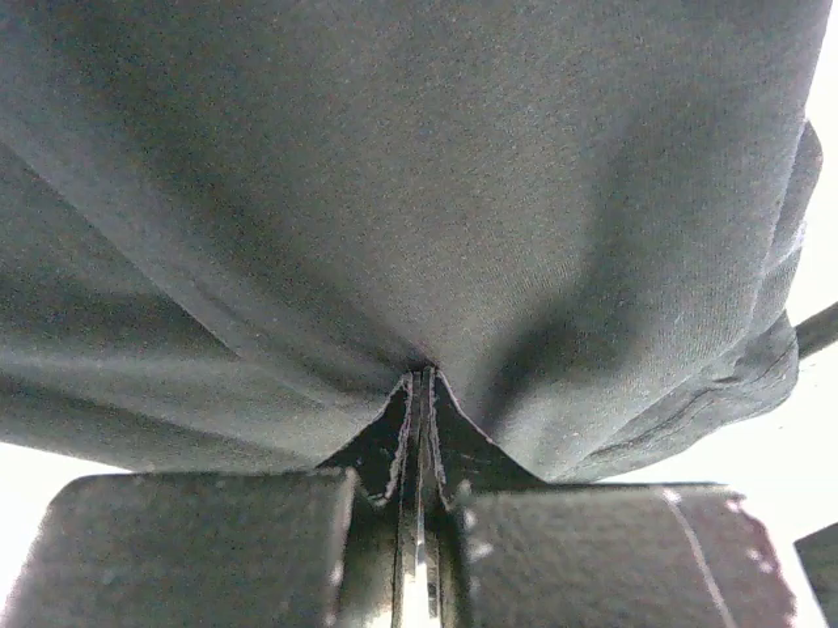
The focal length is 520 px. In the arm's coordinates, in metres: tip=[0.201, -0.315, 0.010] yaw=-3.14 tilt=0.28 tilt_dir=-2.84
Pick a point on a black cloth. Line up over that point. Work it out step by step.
Black cloth: at (278, 206)
Spot straight below the gripper: (420, 380)
Gap right in the picture ≈ -0.028 m
Gap up in the picture ≈ 0.062 m
Picture right, in the arm's axes = (cos(yaw), sin(yaw)) = (cos(-3.14), sin(-3.14)) = (-1.000, -0.002)
Picture up, in the arm's axes = (-sin(yaw), cos(yaw)) = (0.002, -1.000)
Move = gap right * picture right + gap up * picture up = -0.028 * (-1.000, -0.002) + 0.062 * (0.002, -1.000) = (0.028, -0.062) m
Target = tip + move = (0.201, -0.315) + (0.028, -0.062) = (0.229, -0.377) m
Length of the move = sqrt(0.028^2 + (-0.062)^2) = 0.068 m
Already lined up (within 0.02 m)? 0.068 >= 0.02, so no
